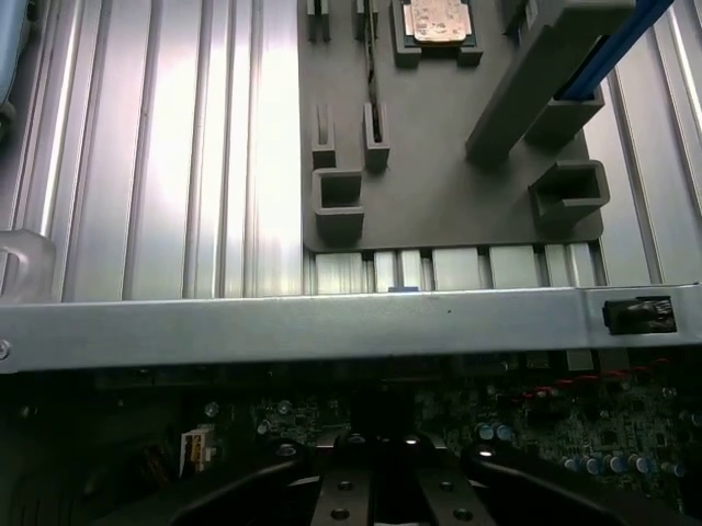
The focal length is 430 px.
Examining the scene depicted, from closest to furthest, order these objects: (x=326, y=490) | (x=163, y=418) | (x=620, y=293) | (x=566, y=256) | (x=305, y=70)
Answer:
1. (x=326, y=490)
2. (x=620, y=293)
3. (x=163, y=418)
4. (x=566, y=256)
5. (x=305, y=70)

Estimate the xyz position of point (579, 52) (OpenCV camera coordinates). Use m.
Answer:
(0.111, -0.105, 0.207)

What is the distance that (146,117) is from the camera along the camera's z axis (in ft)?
1.048

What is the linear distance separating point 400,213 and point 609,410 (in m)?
0.178

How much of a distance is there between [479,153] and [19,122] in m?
0.334

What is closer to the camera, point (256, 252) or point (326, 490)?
point (326, 490)

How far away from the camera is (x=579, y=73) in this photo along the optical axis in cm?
26.7

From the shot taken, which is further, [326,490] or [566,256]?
[566,256]

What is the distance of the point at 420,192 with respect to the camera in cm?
30.7

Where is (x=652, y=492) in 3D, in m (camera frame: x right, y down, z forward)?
(0.172, 0.128, 0.243)

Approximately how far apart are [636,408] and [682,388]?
0.108ft

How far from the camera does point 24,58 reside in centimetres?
32.4

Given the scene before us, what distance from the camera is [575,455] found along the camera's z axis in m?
0.248

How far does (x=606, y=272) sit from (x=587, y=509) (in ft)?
0.848

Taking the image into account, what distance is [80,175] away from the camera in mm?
304

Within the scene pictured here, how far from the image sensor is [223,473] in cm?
9.0

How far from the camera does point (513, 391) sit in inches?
9.98
